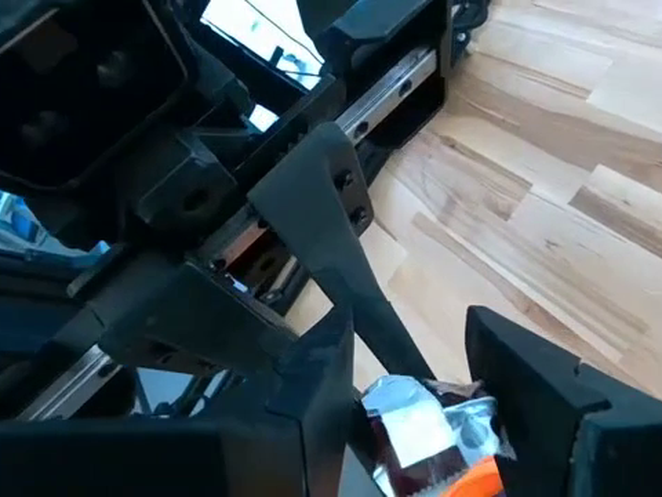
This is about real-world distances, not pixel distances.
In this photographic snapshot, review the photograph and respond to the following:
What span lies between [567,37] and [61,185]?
481 millimetres

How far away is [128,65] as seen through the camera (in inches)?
3.59

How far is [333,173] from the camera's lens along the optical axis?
4.60 inches

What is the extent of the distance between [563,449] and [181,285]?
3.33 inches

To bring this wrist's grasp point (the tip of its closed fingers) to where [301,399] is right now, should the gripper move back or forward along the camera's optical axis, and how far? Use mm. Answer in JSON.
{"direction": "back", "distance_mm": 44}

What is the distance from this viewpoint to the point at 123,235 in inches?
4.52

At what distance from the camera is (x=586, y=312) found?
1.172 feet

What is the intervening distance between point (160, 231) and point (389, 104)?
0.076 m

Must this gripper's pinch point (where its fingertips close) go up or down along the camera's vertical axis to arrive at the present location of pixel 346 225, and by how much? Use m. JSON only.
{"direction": "up", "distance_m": 0.024}

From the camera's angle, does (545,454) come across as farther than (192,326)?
No

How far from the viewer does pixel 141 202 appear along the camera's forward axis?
108mm

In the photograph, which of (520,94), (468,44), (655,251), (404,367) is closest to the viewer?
(404,367)

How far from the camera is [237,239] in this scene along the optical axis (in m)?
0.125

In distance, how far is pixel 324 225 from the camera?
114 millimetres

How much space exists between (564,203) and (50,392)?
0.400 m

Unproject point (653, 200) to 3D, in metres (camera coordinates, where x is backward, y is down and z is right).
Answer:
(-0.341, -0.039, 0.264)

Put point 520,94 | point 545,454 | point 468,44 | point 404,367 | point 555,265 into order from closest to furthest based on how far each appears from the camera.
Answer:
1. point 545,454
2. point 404,367
3. point 555,265
4. point 520,94
5. point 468,44

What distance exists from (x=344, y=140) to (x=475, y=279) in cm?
35.5

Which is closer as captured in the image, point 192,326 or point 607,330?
point 192,326

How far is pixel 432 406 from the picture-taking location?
0.276 ft

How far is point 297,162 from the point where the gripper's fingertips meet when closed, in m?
0.049

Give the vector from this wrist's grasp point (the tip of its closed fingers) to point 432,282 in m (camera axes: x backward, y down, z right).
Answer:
(-0.361, 0.017, 0.087)

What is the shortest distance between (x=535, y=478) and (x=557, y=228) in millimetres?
368

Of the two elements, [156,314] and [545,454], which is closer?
[545,454]

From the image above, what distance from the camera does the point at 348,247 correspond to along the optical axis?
11.4 centimetres

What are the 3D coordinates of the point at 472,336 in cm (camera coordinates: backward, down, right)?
(-9.7, 1.9, 3.2)

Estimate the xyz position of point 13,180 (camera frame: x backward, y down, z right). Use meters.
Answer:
(-0.091, -0.013, -0.060)
